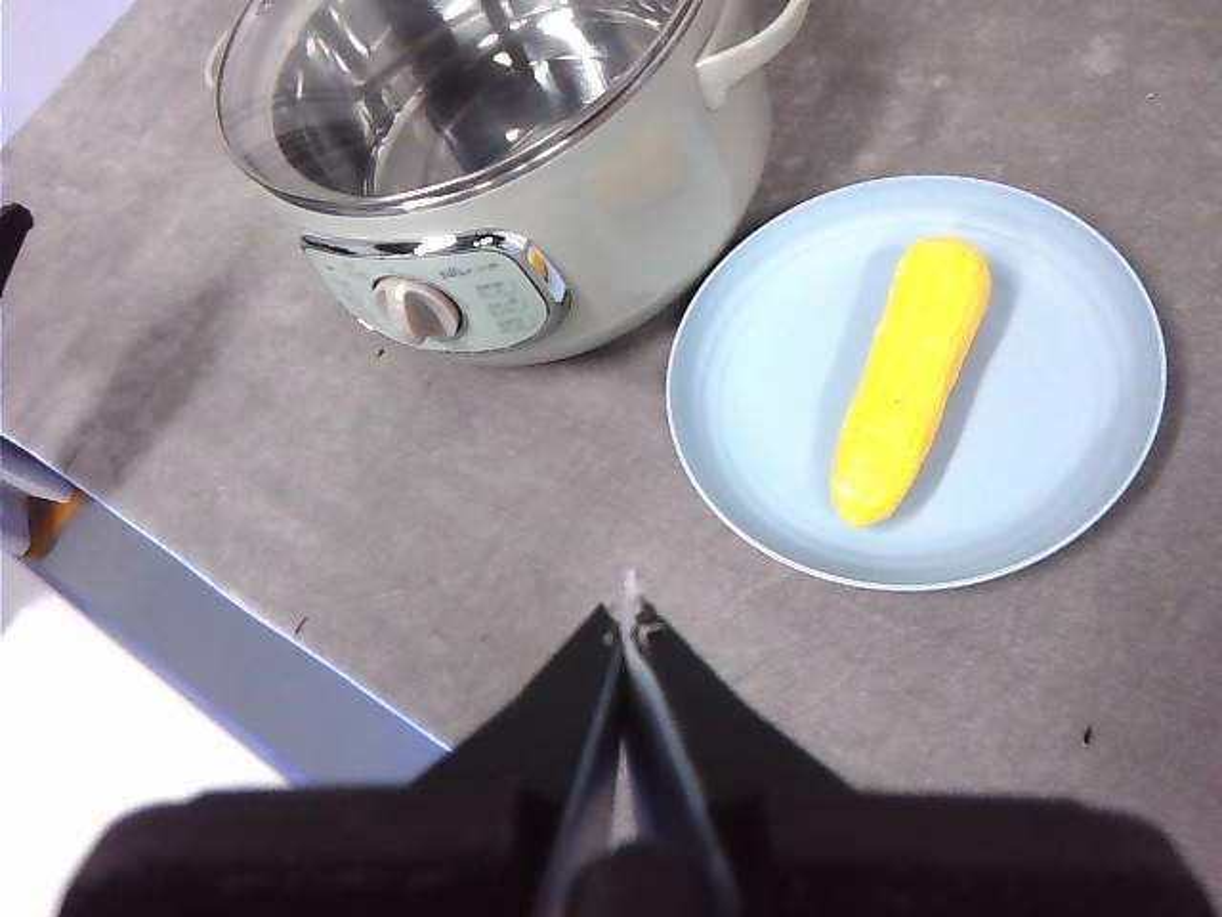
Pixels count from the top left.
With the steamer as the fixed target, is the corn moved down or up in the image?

Up.

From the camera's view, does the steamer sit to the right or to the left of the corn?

Left.

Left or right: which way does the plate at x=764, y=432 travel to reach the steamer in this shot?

Left.

